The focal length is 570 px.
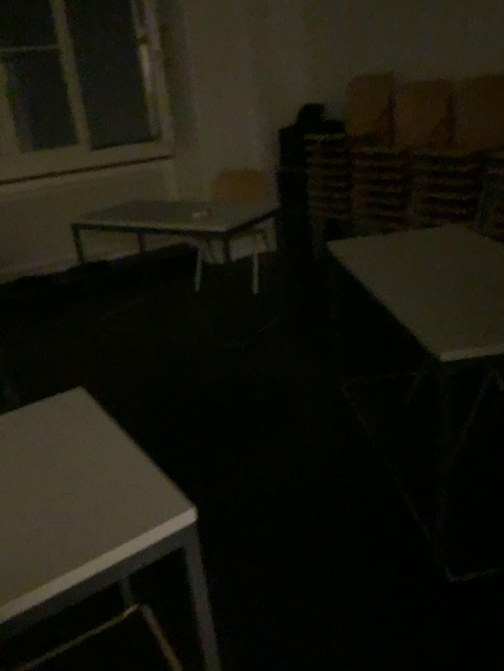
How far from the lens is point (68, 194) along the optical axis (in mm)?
4559

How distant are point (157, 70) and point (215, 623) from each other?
13.9ft

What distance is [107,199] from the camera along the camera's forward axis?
4.71 metres

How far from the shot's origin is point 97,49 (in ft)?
14.6

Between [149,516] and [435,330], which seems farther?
[435,330]

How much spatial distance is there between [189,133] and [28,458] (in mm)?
3983

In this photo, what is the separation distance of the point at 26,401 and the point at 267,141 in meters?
3.08

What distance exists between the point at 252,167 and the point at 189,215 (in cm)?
156

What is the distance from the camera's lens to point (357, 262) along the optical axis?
2.17 metres

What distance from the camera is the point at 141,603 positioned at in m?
1.58

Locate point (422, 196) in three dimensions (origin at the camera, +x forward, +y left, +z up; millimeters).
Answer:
(3580, -1086, 833)

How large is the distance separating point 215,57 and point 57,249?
1.97 metres

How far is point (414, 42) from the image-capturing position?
3.91 meters

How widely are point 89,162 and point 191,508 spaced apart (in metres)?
4.15

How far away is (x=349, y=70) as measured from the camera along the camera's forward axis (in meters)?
4.51

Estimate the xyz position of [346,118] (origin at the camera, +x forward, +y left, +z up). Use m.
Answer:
(4.54, -0.77, 1.69)

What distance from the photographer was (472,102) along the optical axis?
357 cm

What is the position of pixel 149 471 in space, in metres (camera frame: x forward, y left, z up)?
(1.08, 0.19, -0.27)

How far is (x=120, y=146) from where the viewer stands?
4.70 meters
